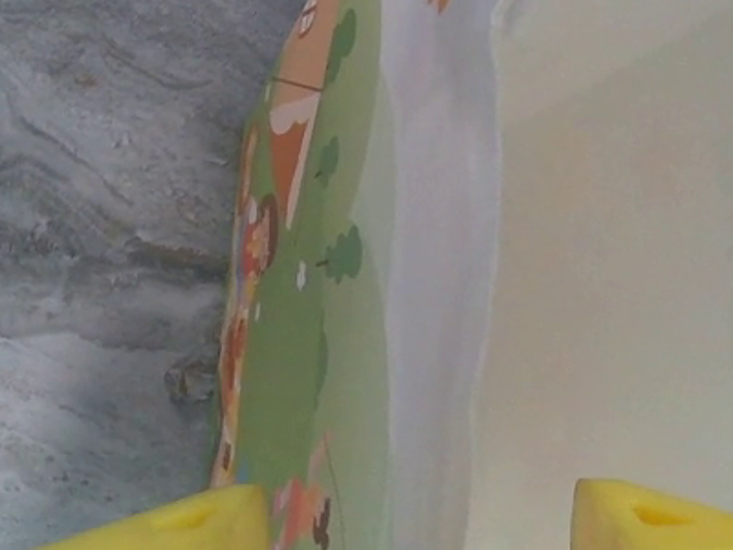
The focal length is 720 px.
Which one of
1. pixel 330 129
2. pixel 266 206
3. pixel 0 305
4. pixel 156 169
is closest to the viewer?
pixel 330 129

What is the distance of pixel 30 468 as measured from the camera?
1.009 feet

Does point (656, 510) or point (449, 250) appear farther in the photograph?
point (449, 250)

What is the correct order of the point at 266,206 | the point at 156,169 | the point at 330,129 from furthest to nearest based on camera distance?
the point at 156,169, the point at 266,206, the point at 330,129

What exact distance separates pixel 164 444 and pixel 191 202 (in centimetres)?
10.9

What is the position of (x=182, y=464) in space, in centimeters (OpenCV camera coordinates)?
(-8.1, 8.4, 32.5)

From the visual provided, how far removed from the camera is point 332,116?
0.615 feet

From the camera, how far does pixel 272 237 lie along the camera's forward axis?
24.7cm

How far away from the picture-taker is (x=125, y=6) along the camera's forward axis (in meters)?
0.335

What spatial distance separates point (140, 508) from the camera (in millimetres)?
319

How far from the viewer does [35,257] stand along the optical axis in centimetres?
31.5

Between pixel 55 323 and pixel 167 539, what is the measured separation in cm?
26.3

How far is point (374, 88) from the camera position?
15.6 centimetres

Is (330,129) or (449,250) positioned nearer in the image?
(449,250)

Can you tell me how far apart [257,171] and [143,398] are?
11.8 centimetres

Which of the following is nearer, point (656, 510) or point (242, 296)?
point (656, 510)

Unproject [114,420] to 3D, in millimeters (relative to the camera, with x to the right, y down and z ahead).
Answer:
(-109, 63, 319)

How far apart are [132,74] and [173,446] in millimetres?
170

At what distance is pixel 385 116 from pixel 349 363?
0.175ft

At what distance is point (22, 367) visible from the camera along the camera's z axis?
1.017 feet

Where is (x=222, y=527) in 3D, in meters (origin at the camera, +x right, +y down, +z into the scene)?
(-0.015, 0.027, 0.078)

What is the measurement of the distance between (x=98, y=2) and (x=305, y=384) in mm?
234

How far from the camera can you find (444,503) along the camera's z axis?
10.4 cm
